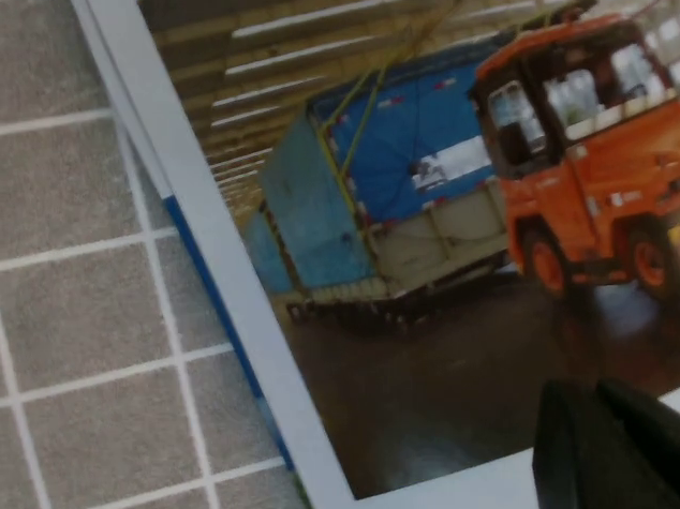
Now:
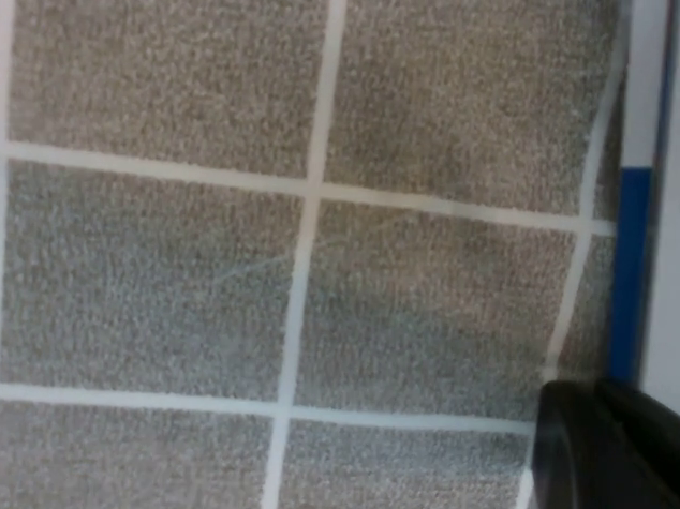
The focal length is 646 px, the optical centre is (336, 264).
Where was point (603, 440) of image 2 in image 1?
on the gripper
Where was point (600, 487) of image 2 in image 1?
on the gripper
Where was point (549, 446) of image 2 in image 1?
on the gripper
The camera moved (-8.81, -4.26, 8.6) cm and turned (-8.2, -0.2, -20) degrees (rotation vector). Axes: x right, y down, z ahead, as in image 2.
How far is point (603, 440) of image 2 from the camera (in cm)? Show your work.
Same point in image 1: it moves with the camera, so can't triangulate
Depth ≈ 8.8 cm
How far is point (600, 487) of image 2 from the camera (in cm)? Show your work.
Same point in image 1: it moves with the camera, so can't triangulate
Depth ≈ 7.8 cm
